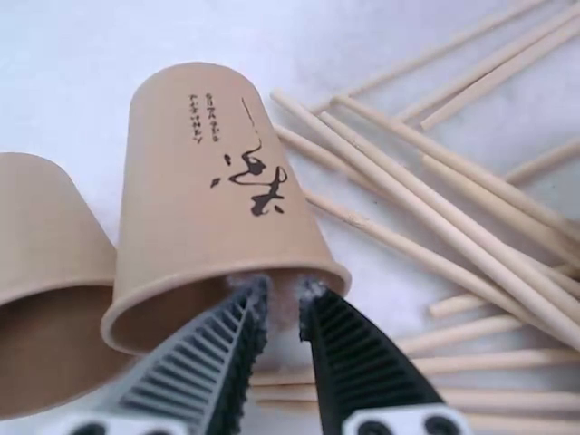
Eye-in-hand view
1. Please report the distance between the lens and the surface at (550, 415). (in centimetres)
11.9 cm
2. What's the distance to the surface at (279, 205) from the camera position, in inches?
4.2 in
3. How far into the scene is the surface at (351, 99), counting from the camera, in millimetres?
154 mm
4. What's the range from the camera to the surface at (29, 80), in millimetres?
209 mm
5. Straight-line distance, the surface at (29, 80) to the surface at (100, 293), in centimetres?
12.4 cm
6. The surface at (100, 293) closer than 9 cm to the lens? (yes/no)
No
